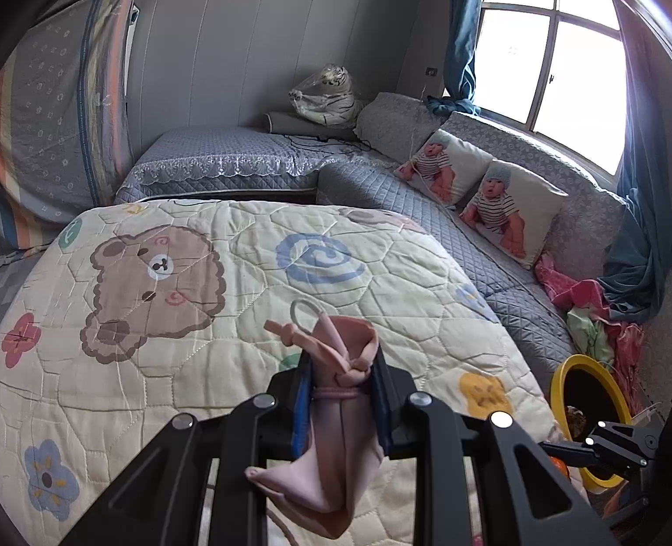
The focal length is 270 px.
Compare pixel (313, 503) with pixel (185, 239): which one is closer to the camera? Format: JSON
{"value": "pixel (313, 503)"}
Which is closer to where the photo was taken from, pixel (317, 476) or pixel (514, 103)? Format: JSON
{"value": "pixel (317, 476)"}
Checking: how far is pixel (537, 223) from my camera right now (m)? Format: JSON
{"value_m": 0.801}
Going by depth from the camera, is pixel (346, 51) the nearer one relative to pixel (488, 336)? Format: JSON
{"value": false}
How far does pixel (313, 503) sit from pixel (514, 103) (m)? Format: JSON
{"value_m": 2.096}
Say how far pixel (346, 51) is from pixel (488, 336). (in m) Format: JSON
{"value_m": 2.351}
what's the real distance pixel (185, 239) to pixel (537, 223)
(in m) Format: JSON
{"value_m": 1.088}
